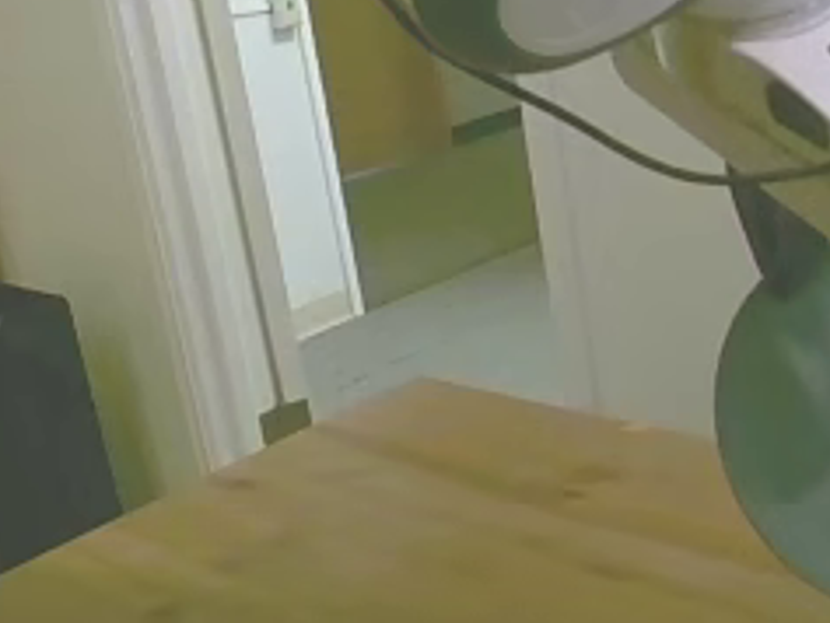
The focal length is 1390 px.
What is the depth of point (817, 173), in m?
0.573
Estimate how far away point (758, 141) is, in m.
0.599
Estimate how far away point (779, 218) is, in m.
0.645
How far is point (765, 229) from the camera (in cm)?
66.7
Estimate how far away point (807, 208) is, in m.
0.599
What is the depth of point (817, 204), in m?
0.589
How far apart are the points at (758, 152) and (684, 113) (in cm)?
5.2
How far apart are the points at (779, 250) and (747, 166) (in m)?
0.062
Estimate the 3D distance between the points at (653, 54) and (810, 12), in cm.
12.8
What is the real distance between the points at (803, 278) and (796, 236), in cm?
4.9
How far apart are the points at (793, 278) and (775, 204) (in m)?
0.057
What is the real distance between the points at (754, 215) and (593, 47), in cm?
20.9
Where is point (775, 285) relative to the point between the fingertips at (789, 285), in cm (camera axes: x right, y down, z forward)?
-0.9, -0.1, -1.4
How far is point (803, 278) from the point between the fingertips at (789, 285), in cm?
1.8
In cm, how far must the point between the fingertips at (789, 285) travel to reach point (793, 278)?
2.7
